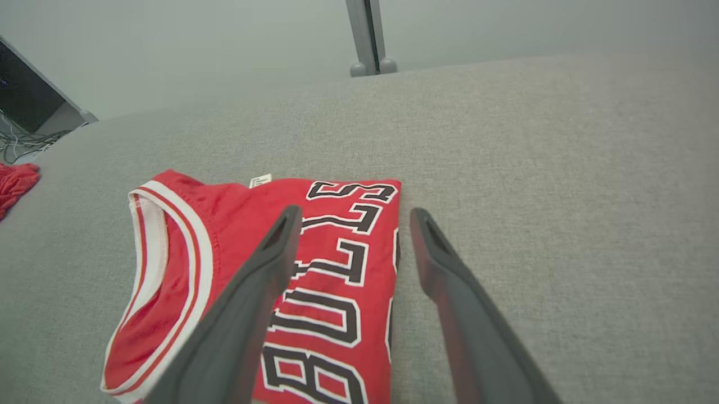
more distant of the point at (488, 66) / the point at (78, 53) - the point at (78, 53)
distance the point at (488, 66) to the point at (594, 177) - 201 mm
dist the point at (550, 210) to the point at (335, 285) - 163 mm
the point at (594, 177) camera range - 204 mm
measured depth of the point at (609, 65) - 288 mm
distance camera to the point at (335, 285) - 161 mm
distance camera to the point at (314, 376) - 145 mm
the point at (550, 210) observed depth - 195 mm
